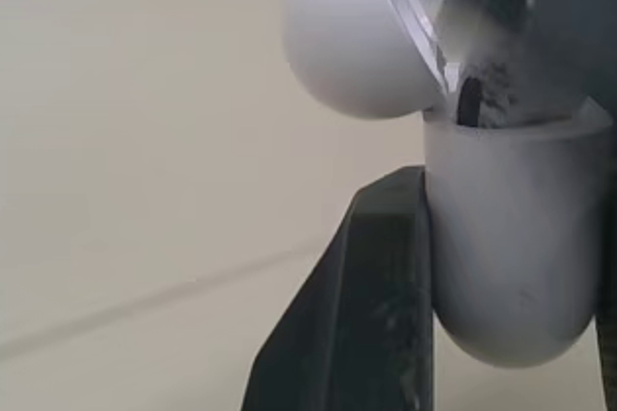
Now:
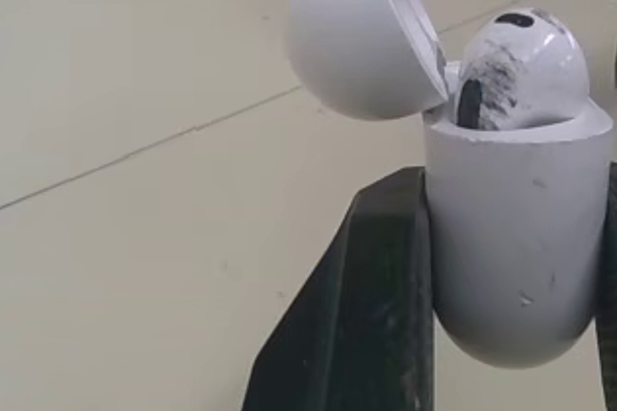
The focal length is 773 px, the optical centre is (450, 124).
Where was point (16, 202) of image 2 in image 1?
[172, 300]
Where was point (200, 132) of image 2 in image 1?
hidden
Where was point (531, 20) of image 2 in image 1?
moved
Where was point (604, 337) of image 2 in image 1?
on the gripper
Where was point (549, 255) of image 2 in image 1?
moved
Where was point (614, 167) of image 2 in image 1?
on the gripper
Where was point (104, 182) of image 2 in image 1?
[264, 288]
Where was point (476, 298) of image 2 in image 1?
on the gripper
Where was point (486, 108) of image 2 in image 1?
moved
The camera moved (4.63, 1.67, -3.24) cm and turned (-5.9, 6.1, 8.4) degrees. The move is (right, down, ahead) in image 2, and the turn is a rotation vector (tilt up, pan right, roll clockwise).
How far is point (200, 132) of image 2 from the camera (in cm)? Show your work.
Same point in image 1: hidden, so can't triangulate
Estimated depth ≈ 32.8 cm
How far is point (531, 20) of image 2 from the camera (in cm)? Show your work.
Same point in image 1: it moved, so can't triangulate
Estimated depth ≈ 8.6 cm
